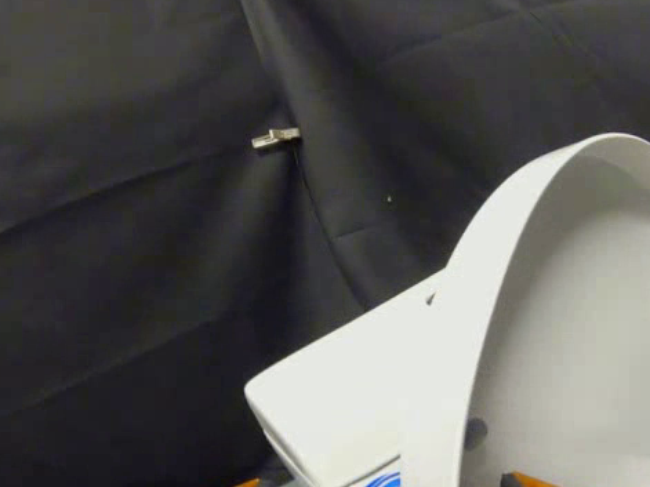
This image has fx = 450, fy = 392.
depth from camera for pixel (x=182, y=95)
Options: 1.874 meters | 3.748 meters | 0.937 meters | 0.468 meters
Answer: 0.937 meters
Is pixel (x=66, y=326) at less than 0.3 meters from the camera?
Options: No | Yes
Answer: No
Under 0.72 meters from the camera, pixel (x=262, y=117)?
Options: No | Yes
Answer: No
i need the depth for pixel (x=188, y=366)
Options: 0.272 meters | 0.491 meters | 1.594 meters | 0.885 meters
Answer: 0.885 meters
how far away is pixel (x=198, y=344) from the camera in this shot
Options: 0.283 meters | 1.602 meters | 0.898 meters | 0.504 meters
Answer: 0.898 meters
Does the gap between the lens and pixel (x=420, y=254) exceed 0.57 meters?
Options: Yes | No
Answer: Yes
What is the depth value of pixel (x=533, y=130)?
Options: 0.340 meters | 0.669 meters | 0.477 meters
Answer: 0.669 meters
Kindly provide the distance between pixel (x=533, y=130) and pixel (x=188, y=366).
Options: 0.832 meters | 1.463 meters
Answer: 0.832 meters
